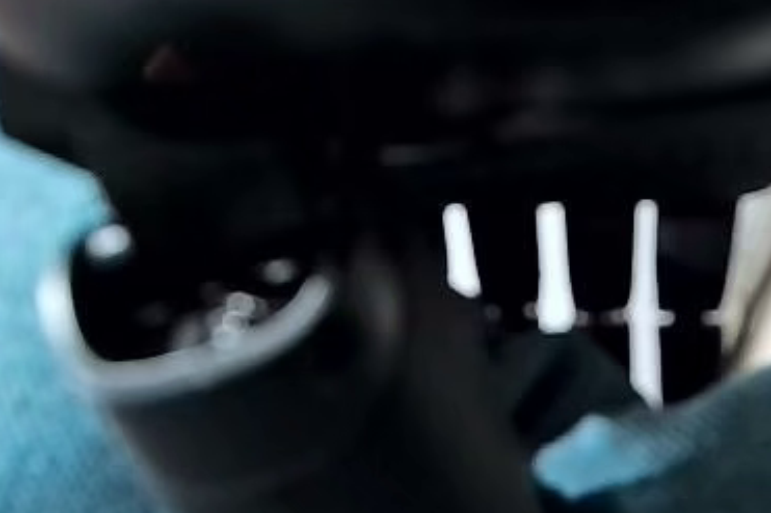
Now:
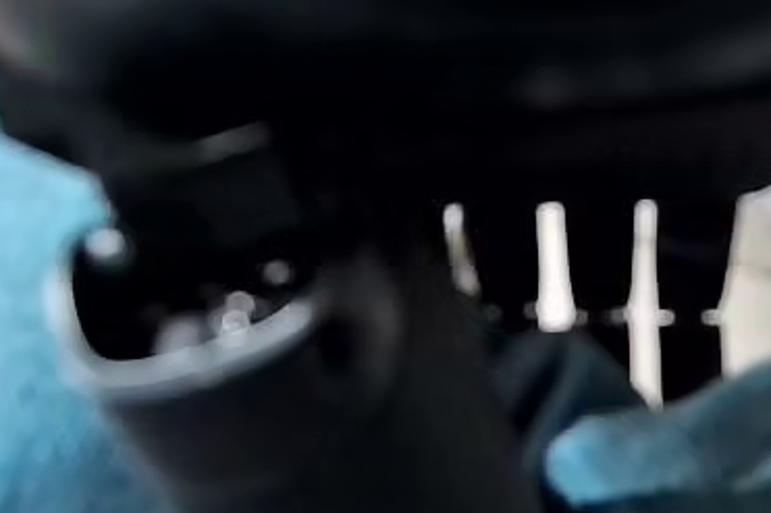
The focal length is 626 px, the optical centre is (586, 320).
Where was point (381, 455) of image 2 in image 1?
on the gripper
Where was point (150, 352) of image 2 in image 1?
on the gripper
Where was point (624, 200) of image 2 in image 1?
on the gripper
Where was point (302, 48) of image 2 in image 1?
on the gripper
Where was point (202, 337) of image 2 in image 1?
on the gripper
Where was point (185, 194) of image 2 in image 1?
on the gripper
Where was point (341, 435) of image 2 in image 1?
on the gripper
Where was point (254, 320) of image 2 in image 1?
on the gripper
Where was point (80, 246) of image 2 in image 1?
on the gripper
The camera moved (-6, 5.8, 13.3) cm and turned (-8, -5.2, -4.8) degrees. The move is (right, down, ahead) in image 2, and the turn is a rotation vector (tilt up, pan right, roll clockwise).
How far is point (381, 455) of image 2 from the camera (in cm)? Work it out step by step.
Match in image 1: it moves with the camera, so can't triangulate
Estimated depth: about 7.3 cm
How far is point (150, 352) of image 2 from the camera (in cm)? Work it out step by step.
Match in image 1: it moves with the camera, so can't triangulate
Estimated depth: about 6.8 cm
